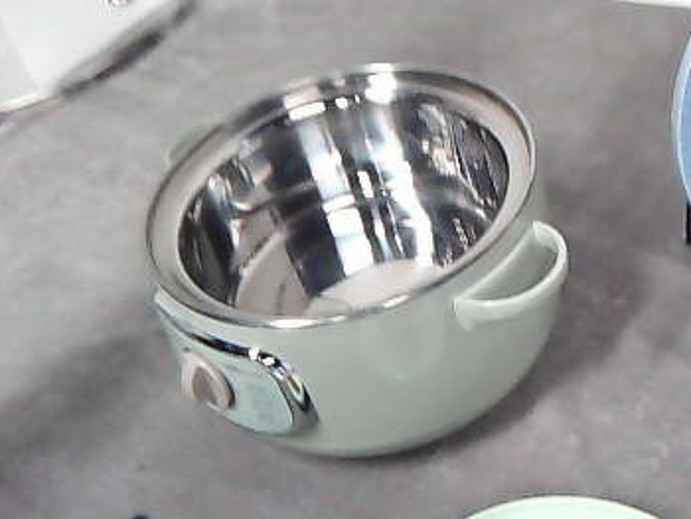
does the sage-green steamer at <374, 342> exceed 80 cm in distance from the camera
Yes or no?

no

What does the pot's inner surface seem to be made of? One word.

Metal

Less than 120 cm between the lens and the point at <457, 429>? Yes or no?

yes

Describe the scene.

A rounded, pale green pot with a shiny interior, side handles and a knob on its front sits open on a mottled grey surface. Parts of other objects show at the edges: something white at the top left, something blue at the right and a light green rounded item at the bottom.

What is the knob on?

The front of the pot

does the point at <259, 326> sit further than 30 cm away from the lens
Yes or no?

yes

